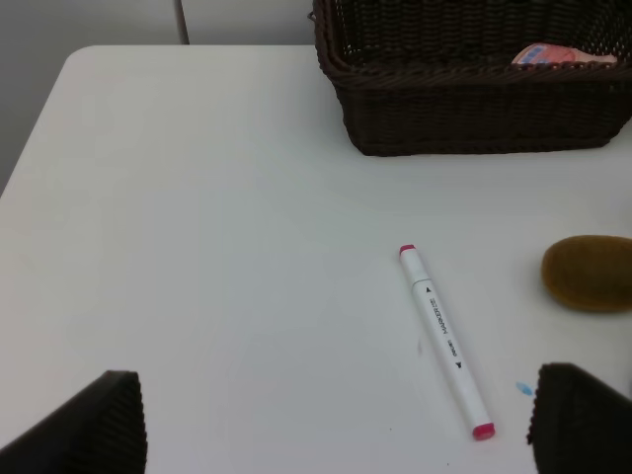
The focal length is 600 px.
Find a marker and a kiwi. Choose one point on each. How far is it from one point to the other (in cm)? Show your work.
Marker: at (444, 341), depth ≈ 40.4 cm
Kiwi: at (590, 272), depth ≈ 42.9 cm
Difference across the image ≈ 11.7 cm
Depth difference = 42.9 - 40.4 = 2.5 cm
Total distance = sqrt(difference across the image^2 + depth difference^2) = sqrt(11.7^2 + 2.5^2) = 12.0 cm
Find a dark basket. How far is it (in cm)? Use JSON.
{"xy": [474, 129], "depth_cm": 52.6}
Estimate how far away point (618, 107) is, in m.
0.509
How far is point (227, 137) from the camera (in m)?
0.574
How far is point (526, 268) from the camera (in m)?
0.465
